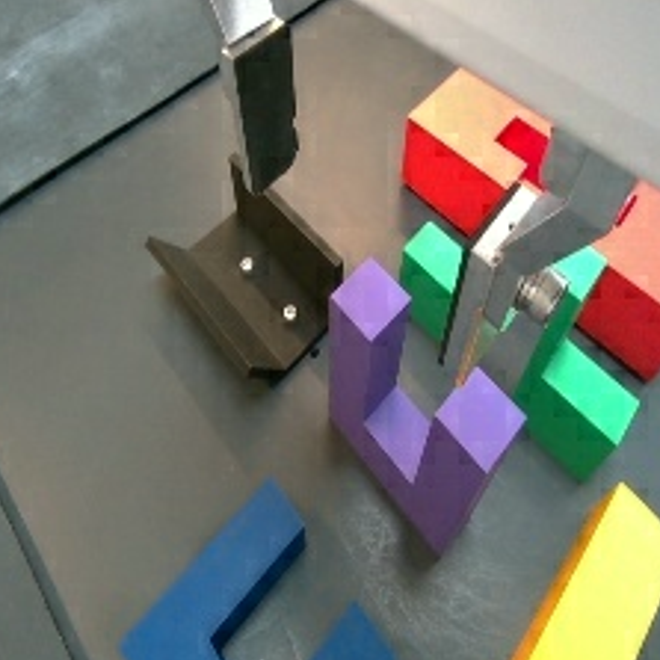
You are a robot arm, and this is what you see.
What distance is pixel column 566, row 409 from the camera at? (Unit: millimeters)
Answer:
276
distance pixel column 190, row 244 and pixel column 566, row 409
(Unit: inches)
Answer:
12
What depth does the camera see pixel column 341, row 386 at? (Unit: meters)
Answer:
0.27
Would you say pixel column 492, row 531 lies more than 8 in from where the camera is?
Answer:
Yes.
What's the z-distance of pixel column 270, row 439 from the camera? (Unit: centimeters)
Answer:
31
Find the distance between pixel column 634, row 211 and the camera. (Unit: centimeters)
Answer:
33
